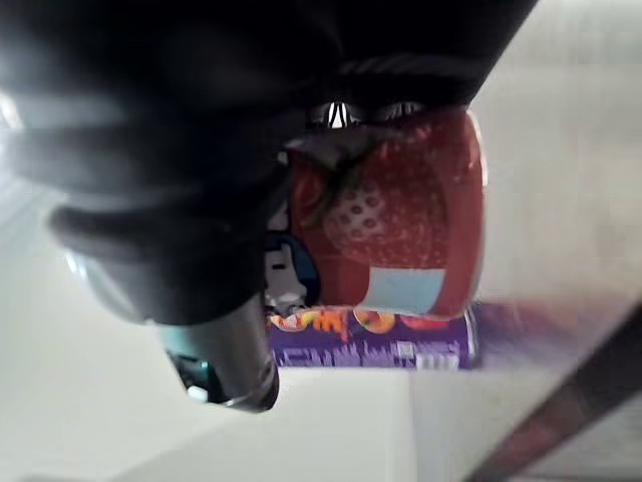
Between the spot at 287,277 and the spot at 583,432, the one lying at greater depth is the spot at 583,432.
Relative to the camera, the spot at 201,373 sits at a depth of 8.3 centimetres.
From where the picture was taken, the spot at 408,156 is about 8.3 centimetres away.
